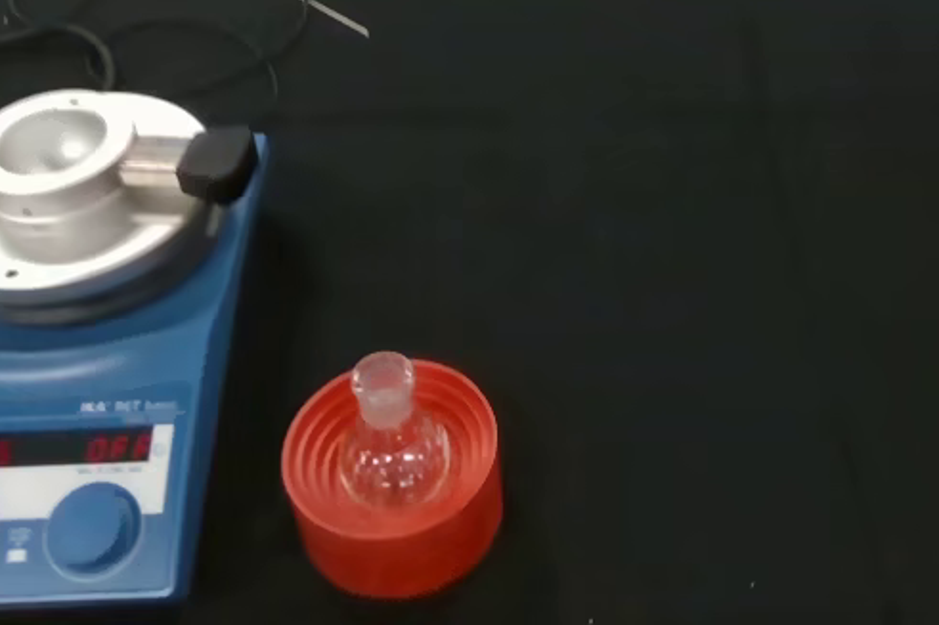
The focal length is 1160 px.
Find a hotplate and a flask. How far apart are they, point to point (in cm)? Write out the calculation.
Hotplate: at (67, 511), depth: about 49.4 cm
Flask: at (393, 440), depth: about 50.6 cm
Offset across the image: about 13.6 cm
Depth offset = 50.6 - 49.4 = 1.2 cm
Total distance = sqrt(offset across the image^2 + depth offset^2) = sqrt(13.6^2 + 1.2^2) = 13.7 cm
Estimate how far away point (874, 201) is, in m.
0.702
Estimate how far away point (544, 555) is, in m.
0.529
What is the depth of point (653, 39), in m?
0.824
